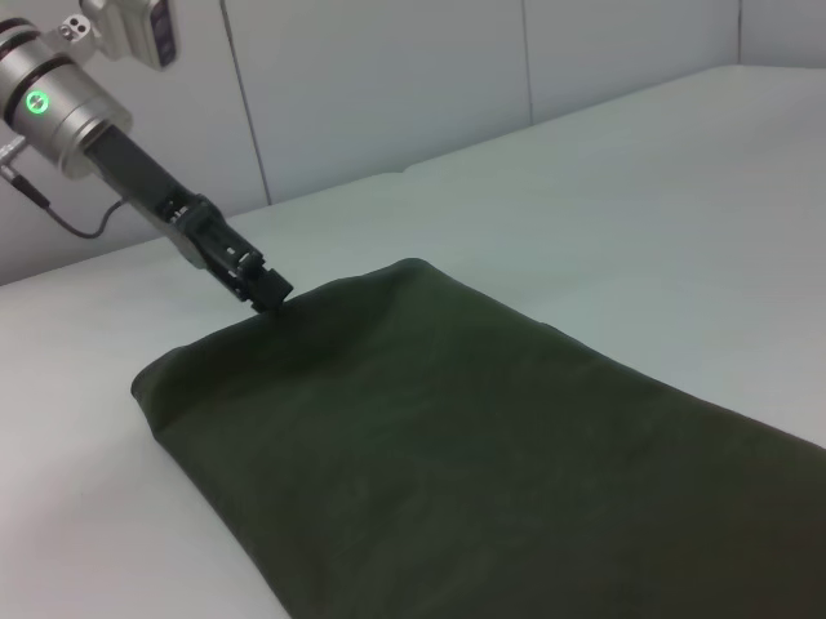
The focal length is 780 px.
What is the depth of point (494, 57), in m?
0.99
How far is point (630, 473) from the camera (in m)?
0.37
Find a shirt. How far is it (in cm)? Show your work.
Position in the image: (491, 451)
Edges: (156, 438), (799, 438)
Span in the image = 799 - 156 = 643 px
Real span ≈ 34.7 cm
Distance = focal length · real span / span in the image = 780 · 34.7 / 643 = 42.1 cm
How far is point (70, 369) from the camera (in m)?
0.58
